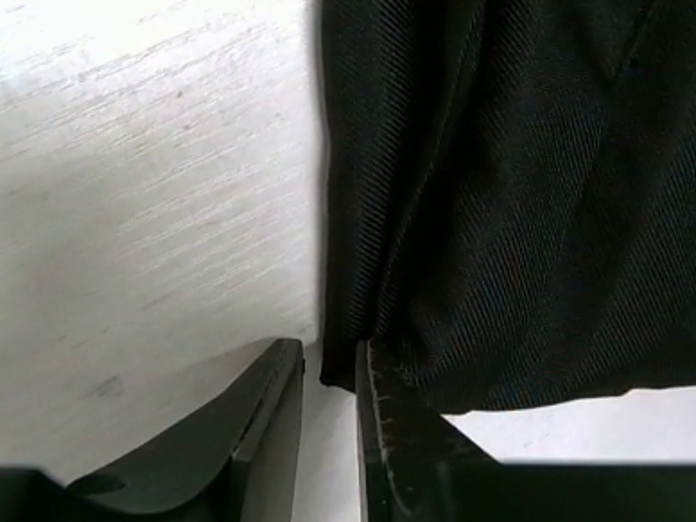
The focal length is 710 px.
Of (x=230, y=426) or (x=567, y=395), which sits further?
(x=567, y=395)

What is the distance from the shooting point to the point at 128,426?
135 mm

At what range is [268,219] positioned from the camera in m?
0.139

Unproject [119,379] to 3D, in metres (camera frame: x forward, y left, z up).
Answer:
(0.132, 0.043, -0.022)

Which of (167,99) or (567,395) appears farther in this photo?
(567,395)

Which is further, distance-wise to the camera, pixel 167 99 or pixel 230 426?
pixel 167 99

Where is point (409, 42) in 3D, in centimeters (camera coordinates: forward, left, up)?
(13.5, -1.2, 4.2)

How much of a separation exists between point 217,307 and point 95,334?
2.3 centimetres

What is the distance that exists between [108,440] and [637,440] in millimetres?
162

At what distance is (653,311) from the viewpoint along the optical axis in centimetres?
18.1

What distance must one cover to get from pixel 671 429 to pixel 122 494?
8.05 inches

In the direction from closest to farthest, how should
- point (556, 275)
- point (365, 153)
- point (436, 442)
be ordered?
point (436, 442), point (365, 153), point (556, 275)

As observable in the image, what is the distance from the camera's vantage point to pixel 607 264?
0.567ft

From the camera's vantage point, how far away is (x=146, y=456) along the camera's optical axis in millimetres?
84

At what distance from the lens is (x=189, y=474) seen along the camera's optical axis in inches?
3.06

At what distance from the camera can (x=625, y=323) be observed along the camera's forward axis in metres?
0.179

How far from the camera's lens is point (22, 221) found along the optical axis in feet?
0.384

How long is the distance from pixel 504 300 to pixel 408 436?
0.245 ft

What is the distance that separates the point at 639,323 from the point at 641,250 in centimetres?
2.0

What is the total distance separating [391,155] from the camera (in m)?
0.141

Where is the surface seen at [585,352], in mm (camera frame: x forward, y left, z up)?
(179, -61, -23)

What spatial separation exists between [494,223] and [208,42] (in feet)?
0.229

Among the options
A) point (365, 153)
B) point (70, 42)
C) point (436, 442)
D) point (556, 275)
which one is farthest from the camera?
point (556, 275)
